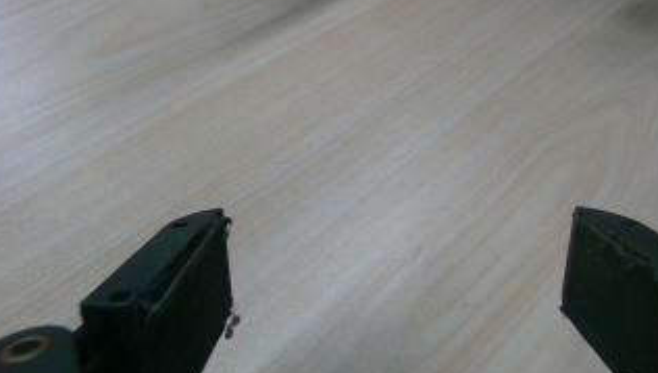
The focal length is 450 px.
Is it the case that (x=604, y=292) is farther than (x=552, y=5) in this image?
No

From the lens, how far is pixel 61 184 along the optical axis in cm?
16.4

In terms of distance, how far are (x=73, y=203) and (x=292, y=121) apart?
83 millimetres

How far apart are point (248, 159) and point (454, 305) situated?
91 millimetres

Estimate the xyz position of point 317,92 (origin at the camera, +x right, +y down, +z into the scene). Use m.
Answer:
(-0.005, -0.040, 0.197)

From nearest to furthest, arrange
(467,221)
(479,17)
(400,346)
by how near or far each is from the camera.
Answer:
(400,346) < (467,221) < (479,17)

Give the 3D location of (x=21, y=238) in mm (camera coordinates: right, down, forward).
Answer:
(-98, 17, 151)

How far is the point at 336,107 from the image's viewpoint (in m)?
0.192

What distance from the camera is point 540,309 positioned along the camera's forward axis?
14.0 cm

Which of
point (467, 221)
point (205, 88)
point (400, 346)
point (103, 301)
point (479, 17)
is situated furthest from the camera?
point (479, 17)

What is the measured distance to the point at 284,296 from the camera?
141 mm

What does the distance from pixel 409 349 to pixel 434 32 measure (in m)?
0.161

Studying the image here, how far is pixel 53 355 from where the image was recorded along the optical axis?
62 millimetres

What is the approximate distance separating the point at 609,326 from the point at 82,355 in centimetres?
8.5

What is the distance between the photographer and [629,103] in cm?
20.2

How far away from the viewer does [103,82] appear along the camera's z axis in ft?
0.642

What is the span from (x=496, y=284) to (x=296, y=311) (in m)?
0.066

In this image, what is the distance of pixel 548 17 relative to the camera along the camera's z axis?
0.787 feet

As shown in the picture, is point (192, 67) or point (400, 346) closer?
point (400, 346)

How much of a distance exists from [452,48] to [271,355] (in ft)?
0.542

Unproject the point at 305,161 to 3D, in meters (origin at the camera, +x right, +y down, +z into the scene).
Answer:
(-0.009, -0.009, 0.174)

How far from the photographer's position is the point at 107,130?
0.180 meters

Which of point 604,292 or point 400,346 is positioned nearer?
point 604,292
